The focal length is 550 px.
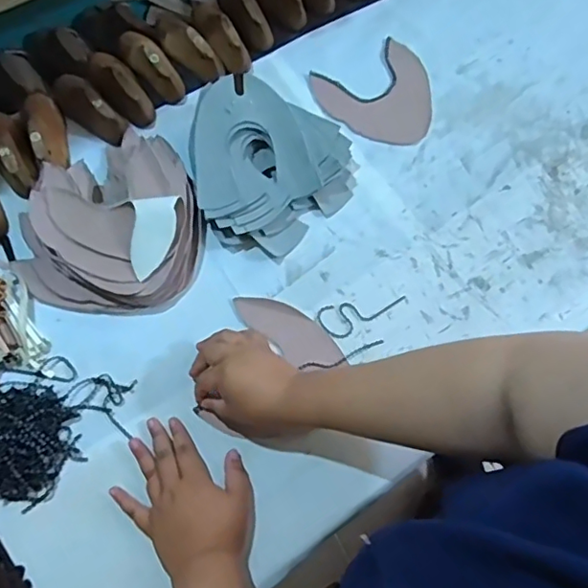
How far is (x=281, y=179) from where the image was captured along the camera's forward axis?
709 mm

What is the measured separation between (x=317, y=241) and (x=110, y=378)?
30.0 centimetres

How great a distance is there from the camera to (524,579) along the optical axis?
24.8 cm

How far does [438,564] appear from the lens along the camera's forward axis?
0.31 m

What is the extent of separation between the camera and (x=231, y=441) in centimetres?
61.8

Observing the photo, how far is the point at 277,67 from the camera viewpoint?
805 millimetres

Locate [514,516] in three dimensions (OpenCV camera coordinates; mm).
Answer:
(115, 116, 285)

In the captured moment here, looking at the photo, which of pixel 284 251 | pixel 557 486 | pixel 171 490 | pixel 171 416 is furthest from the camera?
pixel 284 251

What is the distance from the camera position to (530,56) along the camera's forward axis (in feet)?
2.69

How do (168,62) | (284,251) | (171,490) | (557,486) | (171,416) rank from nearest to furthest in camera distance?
(557,486) → (171,490) → (171,416) → (284,251) → (168,62)

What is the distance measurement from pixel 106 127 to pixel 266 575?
0.58m

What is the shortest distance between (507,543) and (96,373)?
0.51m

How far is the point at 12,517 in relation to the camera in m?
0.60

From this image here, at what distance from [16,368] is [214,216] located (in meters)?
0.29

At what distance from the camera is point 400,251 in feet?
2.31

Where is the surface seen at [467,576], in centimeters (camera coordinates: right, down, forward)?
(8.9, 14.4, 28.1)

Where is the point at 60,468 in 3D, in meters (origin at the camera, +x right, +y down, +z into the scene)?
(-0.255, 0.191, 0.614)

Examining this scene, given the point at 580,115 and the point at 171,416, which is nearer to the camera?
the point at 171,416

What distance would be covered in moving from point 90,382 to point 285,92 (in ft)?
1.56

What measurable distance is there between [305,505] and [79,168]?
500 millimetres

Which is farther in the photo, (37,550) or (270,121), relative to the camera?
(270,121)

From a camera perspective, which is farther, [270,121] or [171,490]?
[270,121]

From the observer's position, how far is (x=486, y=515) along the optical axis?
307 millimetres
